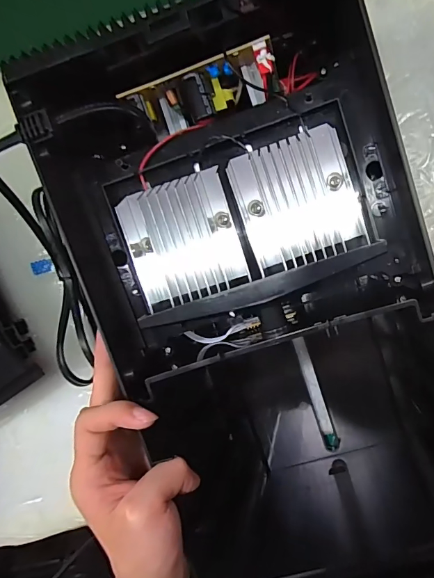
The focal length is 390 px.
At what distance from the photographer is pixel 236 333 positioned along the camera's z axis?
0.954 feet

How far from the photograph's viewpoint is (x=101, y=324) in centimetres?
24.4

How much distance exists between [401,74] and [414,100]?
23mm

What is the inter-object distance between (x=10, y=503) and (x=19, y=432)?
0.084 metres

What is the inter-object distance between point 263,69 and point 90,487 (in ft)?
0.868

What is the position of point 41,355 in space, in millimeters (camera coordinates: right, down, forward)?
(-162, 66, 413)

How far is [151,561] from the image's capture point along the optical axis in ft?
0.717

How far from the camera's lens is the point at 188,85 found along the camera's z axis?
0.823 feet

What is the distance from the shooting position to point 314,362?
340 millimetres

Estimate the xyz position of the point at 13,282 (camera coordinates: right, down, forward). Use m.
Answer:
(-0.183, -0.005, 0.409)

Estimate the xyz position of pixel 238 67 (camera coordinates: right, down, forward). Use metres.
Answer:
(0.019, -0.142, 0.258)

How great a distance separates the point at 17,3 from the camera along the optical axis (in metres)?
0.844

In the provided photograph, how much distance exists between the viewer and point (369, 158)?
0.747ft

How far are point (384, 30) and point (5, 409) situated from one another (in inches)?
19.26

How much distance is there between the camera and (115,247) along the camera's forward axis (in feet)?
0.919

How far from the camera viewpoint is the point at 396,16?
0.979ft
